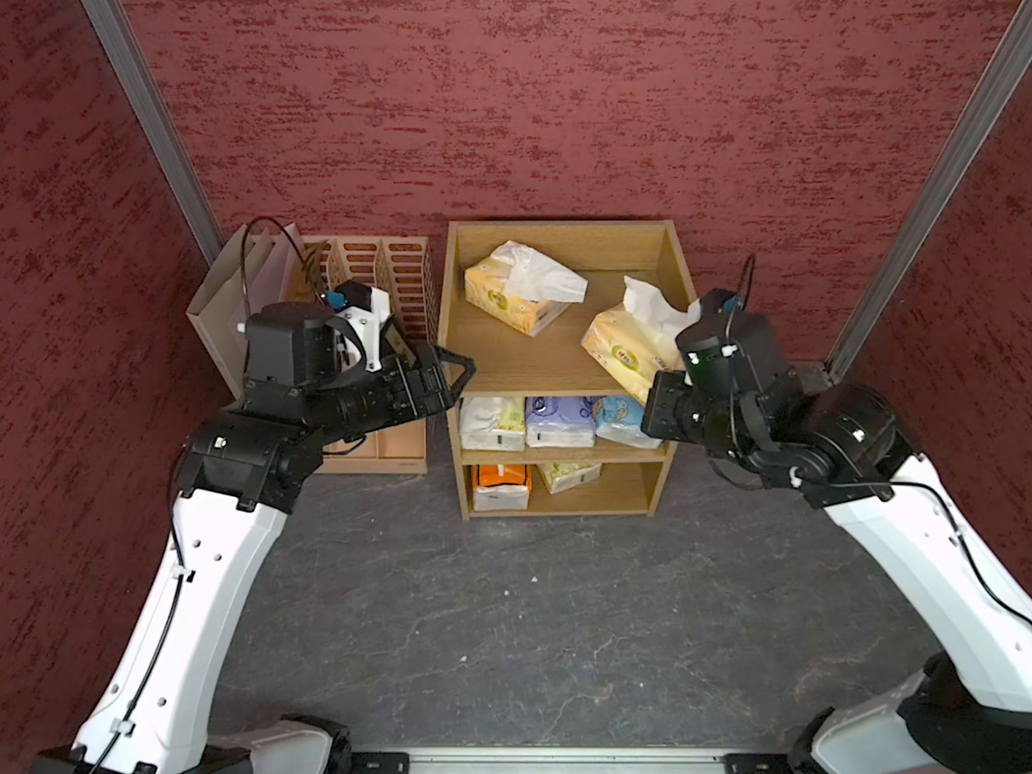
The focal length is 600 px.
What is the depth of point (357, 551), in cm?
96.8
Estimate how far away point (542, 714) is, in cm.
81.5
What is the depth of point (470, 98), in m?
0.862
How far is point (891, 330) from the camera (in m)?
1.109
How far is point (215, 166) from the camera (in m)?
0.946
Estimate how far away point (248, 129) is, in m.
0.901
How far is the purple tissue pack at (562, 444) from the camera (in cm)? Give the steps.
Endpoints: (526, 447), (597, 442)
True span ~ 10.5 cm
Span in the image = sqrt((597 - 526)**2 + (447 - 442)**2) = 71 px
Depth = focal length * true span / span in the image = 600 * 10.5 / 71 = 88.7 cm
